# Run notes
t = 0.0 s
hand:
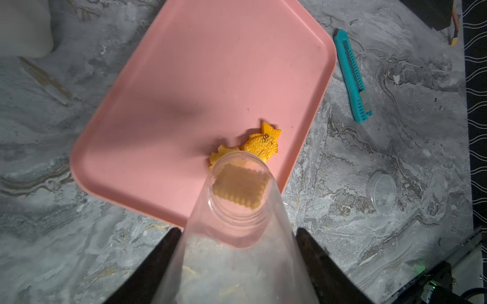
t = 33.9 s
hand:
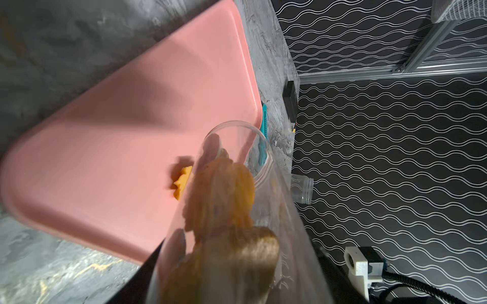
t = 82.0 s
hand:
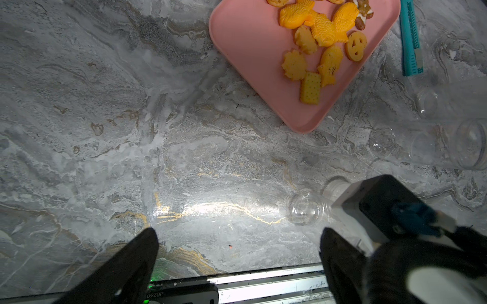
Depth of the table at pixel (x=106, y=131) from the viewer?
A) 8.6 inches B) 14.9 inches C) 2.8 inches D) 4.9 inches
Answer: A
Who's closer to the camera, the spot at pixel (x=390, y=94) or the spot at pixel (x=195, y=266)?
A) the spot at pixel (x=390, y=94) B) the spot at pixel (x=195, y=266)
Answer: B
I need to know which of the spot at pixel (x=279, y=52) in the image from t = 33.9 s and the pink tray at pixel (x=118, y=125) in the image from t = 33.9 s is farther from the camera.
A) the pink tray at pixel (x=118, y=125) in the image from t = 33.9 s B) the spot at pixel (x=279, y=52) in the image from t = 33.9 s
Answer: B
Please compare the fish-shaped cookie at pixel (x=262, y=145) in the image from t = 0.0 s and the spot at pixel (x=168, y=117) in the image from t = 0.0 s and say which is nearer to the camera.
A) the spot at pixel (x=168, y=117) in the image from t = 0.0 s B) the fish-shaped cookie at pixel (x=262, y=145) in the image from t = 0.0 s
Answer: A
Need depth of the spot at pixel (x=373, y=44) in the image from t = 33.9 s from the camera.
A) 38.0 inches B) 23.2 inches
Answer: B
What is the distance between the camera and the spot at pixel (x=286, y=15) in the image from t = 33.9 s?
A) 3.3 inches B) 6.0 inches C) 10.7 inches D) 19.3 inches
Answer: D
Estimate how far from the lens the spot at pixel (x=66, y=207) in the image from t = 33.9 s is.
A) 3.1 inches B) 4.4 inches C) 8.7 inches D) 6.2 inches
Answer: B
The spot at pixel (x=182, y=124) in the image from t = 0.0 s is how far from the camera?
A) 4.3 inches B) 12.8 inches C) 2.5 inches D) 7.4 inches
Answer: D
